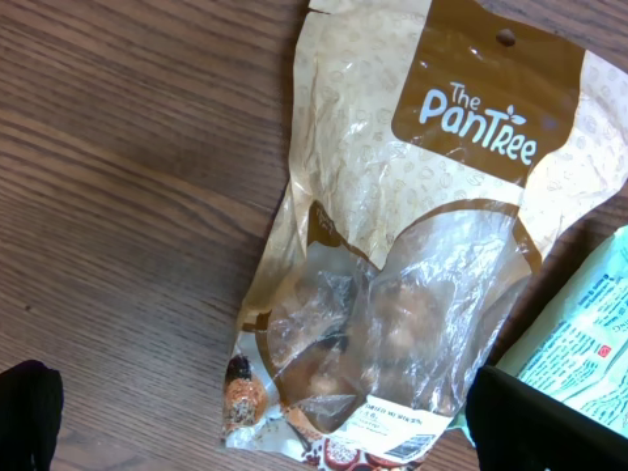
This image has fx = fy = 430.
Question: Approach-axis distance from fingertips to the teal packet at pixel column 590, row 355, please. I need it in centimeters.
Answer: 7.4 cm in the pointing direction.

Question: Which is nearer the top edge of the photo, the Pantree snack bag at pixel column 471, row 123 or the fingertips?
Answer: The Pantree snack bag at pixel column 471, row 123 is nearer the top of the photo than the fingertips.

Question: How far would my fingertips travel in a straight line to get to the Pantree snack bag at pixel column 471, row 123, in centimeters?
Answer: 12.7 cm in a straight line.

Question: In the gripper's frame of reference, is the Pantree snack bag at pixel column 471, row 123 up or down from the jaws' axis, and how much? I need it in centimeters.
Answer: It's 4.1 cm up.

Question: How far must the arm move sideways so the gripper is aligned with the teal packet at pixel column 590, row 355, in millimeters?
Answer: About 149 mm to the right.

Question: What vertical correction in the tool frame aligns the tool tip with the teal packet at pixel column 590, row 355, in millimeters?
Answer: Go 57 mm down.

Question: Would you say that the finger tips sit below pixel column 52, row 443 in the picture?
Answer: No.

